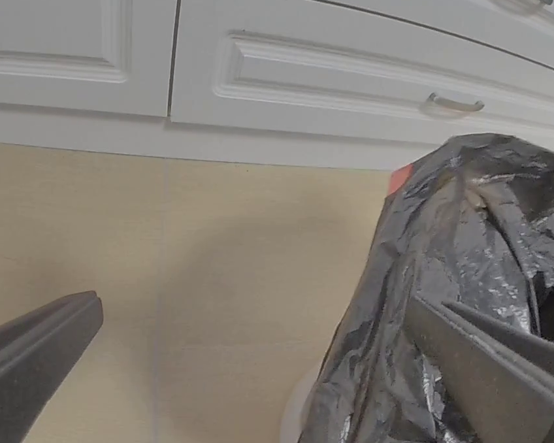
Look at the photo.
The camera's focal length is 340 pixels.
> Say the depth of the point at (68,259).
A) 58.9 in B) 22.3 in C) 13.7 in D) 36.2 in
C
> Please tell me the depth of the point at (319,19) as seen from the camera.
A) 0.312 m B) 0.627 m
A
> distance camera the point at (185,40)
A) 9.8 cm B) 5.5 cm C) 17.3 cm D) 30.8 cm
D
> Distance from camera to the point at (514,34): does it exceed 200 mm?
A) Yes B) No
A
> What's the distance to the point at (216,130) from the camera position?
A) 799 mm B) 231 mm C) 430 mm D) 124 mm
C
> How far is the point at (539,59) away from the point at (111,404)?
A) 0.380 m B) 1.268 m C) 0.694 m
C
